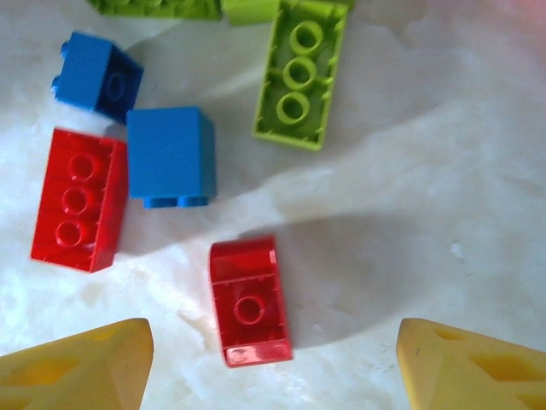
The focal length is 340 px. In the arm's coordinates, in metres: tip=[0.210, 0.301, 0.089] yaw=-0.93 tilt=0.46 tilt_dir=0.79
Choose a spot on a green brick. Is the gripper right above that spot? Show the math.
Green brick: pixel (294, 100)
Spot straight below the gripper: (284, 286)
Offset right in the picture ≈ 0.005 m
Offset up in the picture ≈ 0.085 m
Picture right, in the arm's axes = (cos(yaw), sin(yaw)) = (cos(-0.93), sin(-0.93)) = (0.598, -0.802)
Picture up, in the arm's axes = (-sin(yaw), cos(yaw)) = (0.802, 0.598)
Move = offset right · picture right + offset up · picture up = 0.005 · (0.598, -0.802) + 0.085 · (0.802, 0.598) = (0.071, 0.047) m
New position = tip + move = (0.210, 0.301) + (0.071, 0.047) = (0.281, 0.348) m
Distance to move = √(0.071² + 0.047²) = 0.085 m
Lined up (within 0.02 m)? 0.085 ≥ 0.02, so no
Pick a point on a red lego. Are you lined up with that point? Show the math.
Red lego: pixel (84, 194)
Spot straight below the gripper: (284, 286)
Offset right in the picture ≈ -0.095 m
Offset up in the picture ≈ 0.043 m
Picture right, in the arm's axes = (cos(yaw), sin(yaw)) = (cos(-0.93), sin(-0.93)) = (0.598, -0.802)
Picture up, in the arm's axes = (-sin(yaw), cos(yaw)) = (0.802, 0.598)
Move = offset right · picture right + offset up · picture up = -0.095 · (0.598, -0.802) + 0.043 · (0.802, 0.598) = (-0.022, 0.102) m
New position = tip + move = (0.210, 0.301) + (-0.022, 0.102) = (0.188, 0.403) m
Distance to move = √((-0.022)² + 0.102²) = 0.104 m
Lined up (within 0.02 m)? 0.104 ≥ 0.02, so no
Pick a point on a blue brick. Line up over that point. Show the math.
Blue brick: pixel (171, 154)
Spot straight below the gripper: (284, 286)
Offset right in the picture ≈ -0.048 m
Offset up in the picture ≈ 0.059 m
Picture right, in the arm's axes = (cos(yaw), sin(yaw)) = (cos(-0.93), sin(-0.93)) = (0.598, -0.802)
Picture up, in the arm's axes = (-sin(yaw), cos(yaw)) = (0.802, 0.598)
Move = offset right · picture right + offset up · picture up = -0.048 · (0.598, -0.802) + 0.059 · (0.802, 0.598) = (0.019, 0.074) m
New position = tip + move = (0.210, 0.301) + (0.019, 0.074) = (0.229, 0.375) m
Distance to move = √(0.019² + 0.074²) = 0.076 m
Already lined up (within 0.02 m)? 0.076 ≥ 0.02, so no
